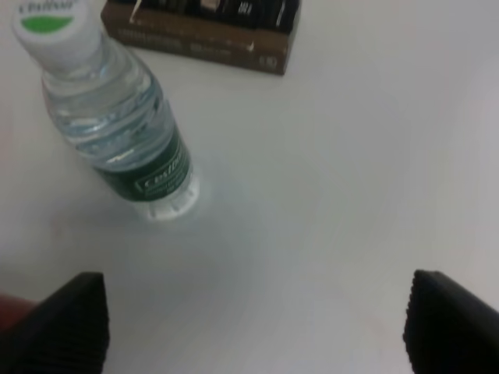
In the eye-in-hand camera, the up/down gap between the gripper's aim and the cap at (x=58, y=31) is 2.4 inches up.
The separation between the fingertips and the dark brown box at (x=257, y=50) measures 10.8 inches.
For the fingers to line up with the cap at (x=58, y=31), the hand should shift 3.2 inches to the left.
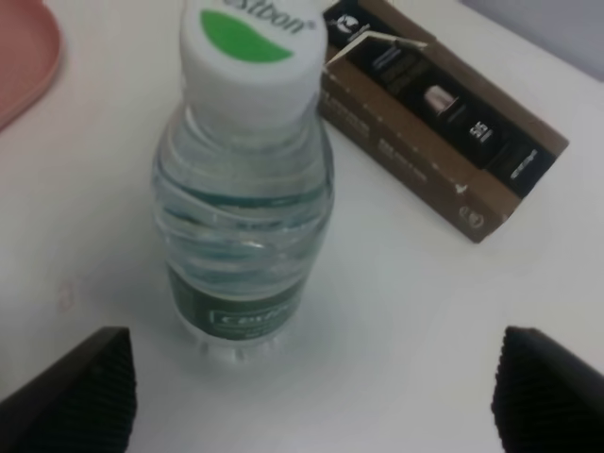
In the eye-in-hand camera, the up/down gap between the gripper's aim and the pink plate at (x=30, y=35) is 2.0 inches up.
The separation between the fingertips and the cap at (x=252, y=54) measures 2.7 inches.
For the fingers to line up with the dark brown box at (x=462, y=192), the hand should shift 3.1 inches to the right.
